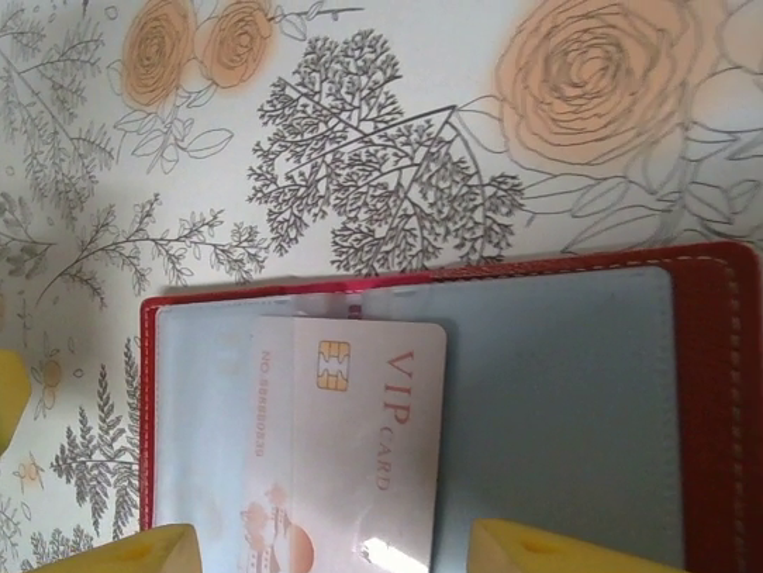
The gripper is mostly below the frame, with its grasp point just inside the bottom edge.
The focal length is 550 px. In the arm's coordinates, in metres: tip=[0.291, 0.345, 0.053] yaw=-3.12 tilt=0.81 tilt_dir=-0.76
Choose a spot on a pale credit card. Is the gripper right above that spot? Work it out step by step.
Pale credit card: pixel (344, 446)
Spot straight below the gripper: (426, 511)
Gap right in the image ≈ -0.022 m
Gap up in the image ≈ 0.013 m
Image right, in the arm's axes = (cos(yaw), sin(yaw)) = (cos(-3.12), sin(-3.12)) = (-1.000, -0.022)
Image up, in the arm's axes = (-sin(yaw), cos(yaw)) = (0.022, -1.000)
Move = gap right × image right + gap up × image up = -0.022 × (-1.000, -0.022) + 0.013 × (0.022, -1.000) = (0.022, -0.013) m
New position = tip + move = (0.291, 0.345) + (0.022, -0.013) = (0.313, 0.332) m
Distance to move = √(0.022² + (-0.013)²) = 0.026 m
Lined up (within 0.02 m)? 0.026 ≥ 0.02, so no
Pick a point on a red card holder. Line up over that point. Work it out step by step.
Red card holder: pixel (715, 278)
Spot straight below the gripper: (426, 511)
Gap right in the image ≈ 0.056 m
Gap up in the image ≈ 0.045 m
Image right, in the arm's axes = (cos(yaw), sin(yaw)) = (cos(-3.12), sin(-3.12)) = (-1.000, -0.022)
Image up, in the arm's axes = (-sin(yaw), cos(yaw)) = (0.022, -1.000)
Move = gap right × image right + gap up × image up = 0.056 × (-1.000, -0.022) + 0.045 × (0.022, -1.000) = (-0.055, -0.046) m
New position = tip + move = (0.291, 0.345) + (-0.055, -0.046) = (0.236, 0.299) m
Distance to move = √((-0.055)² + (-0.046)²) = 0.072 m
Already lined up (within 0.02 m)? 0.072 ≥ 0.02, so no
